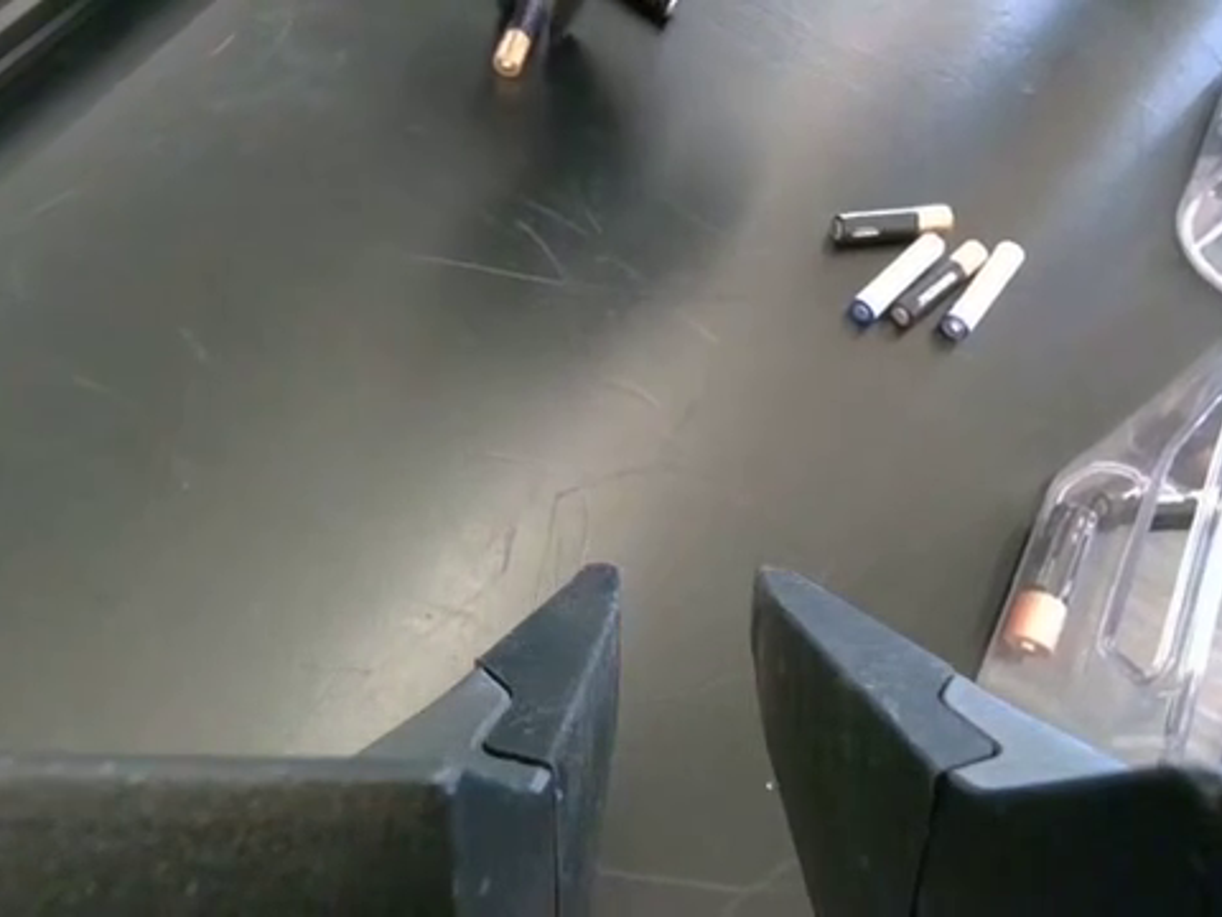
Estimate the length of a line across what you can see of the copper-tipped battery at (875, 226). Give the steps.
Physical size ≈ 4.7 cm
Opposite edges: (830, 231), (954, 220)
Apparent size = √((954 - 830)² + (231 - 220)²) = 124 px
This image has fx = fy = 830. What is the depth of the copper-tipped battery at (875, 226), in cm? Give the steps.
Distance = focal length × physical size / apparent size = 830 × 4.7 / 124 = 31.5 cm
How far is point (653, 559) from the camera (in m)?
0.255
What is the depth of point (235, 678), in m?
0.233
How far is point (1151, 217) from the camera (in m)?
0.321
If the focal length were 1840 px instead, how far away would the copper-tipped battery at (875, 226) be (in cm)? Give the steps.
Distance = focal length × physical size / apparent size = 1840 × 4.7 / 124 = 69.7 cm
